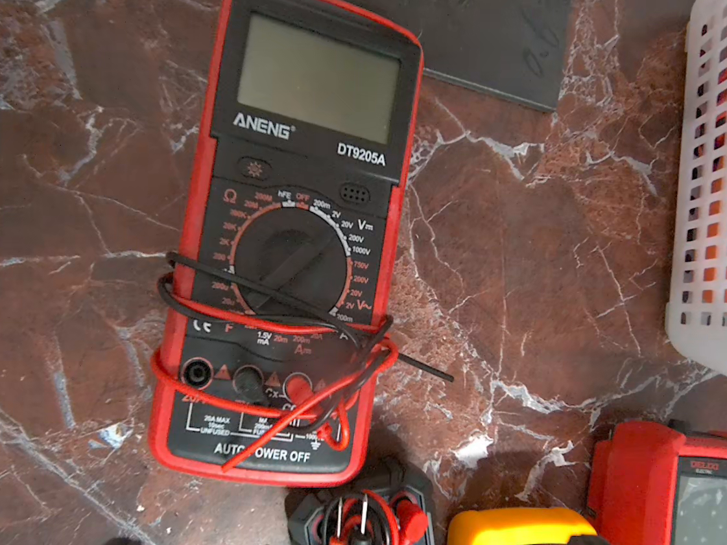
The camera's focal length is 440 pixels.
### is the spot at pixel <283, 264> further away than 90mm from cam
yes

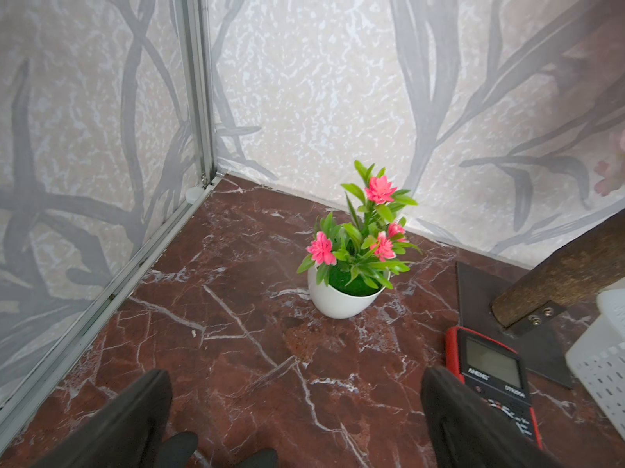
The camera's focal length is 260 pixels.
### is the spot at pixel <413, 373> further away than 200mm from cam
yes

